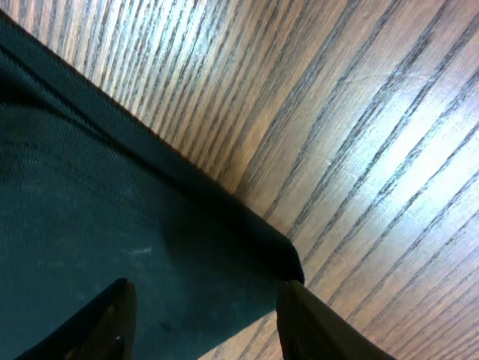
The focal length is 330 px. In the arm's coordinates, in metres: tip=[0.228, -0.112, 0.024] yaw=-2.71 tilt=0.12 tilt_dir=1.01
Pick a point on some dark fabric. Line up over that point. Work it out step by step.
Dark fabric: at (44, 203)
Going straight down, the gripper lands at: (213, 232)
Gap right in the picture ≈ -0.065 m
Gap up in the picture ≈ 0.007 m
Picture right, in the arm's axes = (cos(yaw), sin(yaw)) = (cos(-2.71), sin(-2.71)) = (-0.908, -0.418)
Picture up, in the arm's axes = (-sin(yaw), cos(yaw)) = (0.418, -0.908)
Move = gap right × picture right + gap up × picture up = -0.065 × (-0.908, -0.418) + 0.007 × (0.418, -0.908) = (0.062, 0.021) m
Goal = tip + move = (0.228, -0.112) + (0.062, 0.021) = (0.290, -0.091) m
Length of the move = √(0.062² + 0.021²) = 0.065 m
Lined up already (within 0.02 m)? 0.065 ≥ 0.02, so no
